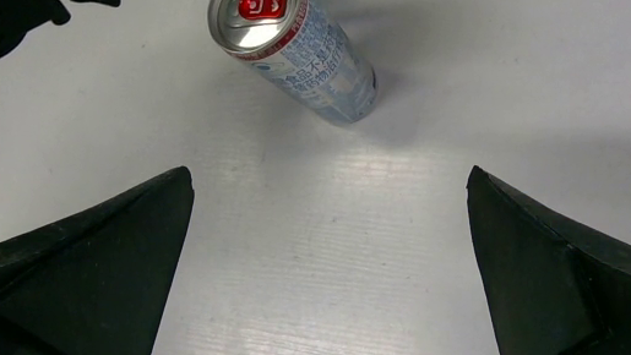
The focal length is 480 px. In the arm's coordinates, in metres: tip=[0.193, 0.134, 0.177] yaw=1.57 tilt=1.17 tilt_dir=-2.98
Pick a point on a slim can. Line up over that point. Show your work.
Slim can: at (270, 23)
Spot straight below the gripper: (436, 219)
Gap right in the picture ≈ -0.048 m
Gap up in the picture ≈ 0.083 m
Picture right, in the arm's axes = (cos(yaw), sin(yaw)) = (cos(1.57), sin(1.57)) = (0.001, 1.000)
Picture up, in the arm's axes = (-sin(yaw), cos(yaw)) = (-1.000, 0.001)
Move = gap right · picture right + gap up · picture up = -0.048 · (0.001, 1.000) + 0.083 · (-1.000, 0.001) = (-0.083, -0.048) m
New position = tip + move = (0.193, 0.134) + (-0.083, -0.048) = (0.110, 0.086) m
Distance to move = √((-0.083)² + (-0.048)²) = 0.096 m
Already lined up (within 0.02 m)? 0.096 ≥ 0.02, so no
